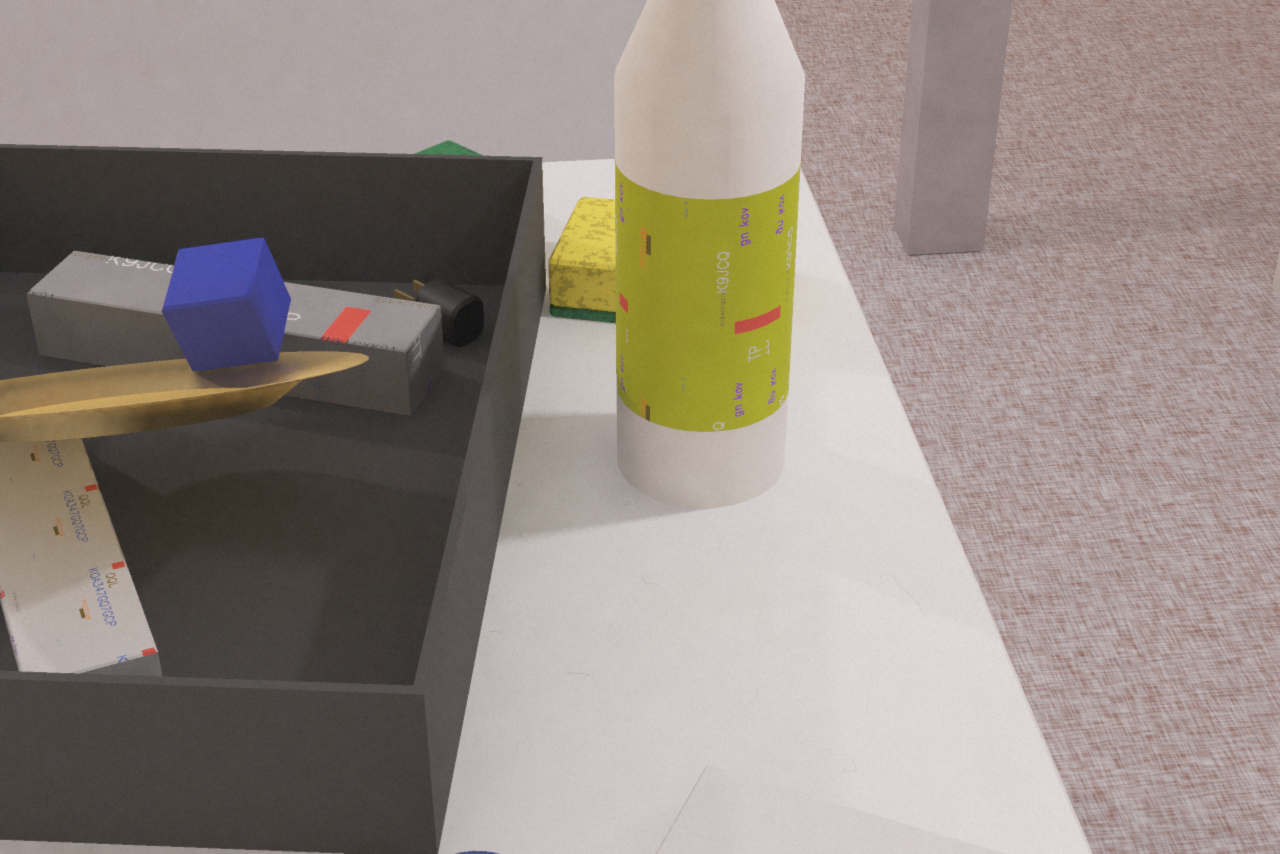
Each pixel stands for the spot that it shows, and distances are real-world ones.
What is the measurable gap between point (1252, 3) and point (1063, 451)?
146.5cm

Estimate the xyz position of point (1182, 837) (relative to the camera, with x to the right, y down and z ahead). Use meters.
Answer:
(0.465, 0.352, 1.627)

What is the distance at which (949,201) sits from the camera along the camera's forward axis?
8.025ft

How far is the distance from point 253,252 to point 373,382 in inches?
3.58

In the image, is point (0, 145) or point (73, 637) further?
point (0, 145)

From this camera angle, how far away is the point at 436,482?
0.84 m

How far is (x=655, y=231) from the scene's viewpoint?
761mm

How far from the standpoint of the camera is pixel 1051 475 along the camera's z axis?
81.66 inches

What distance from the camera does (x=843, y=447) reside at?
0.87m

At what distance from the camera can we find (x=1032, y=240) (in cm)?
252.5

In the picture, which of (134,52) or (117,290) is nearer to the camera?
(117,290)

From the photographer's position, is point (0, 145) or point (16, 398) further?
point (0, 145)

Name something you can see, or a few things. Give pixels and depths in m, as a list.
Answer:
- charger (454, 309): 0.920 m
- box (66, 568): 0.728 m

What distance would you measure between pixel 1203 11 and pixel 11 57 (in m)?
2.39

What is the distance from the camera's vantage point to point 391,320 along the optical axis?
0.89m

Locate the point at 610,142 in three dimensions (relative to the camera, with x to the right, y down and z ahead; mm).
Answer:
(-22, -208, 1388)

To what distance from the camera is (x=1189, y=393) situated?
2212 mm

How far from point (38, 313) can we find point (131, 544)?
0.556ft
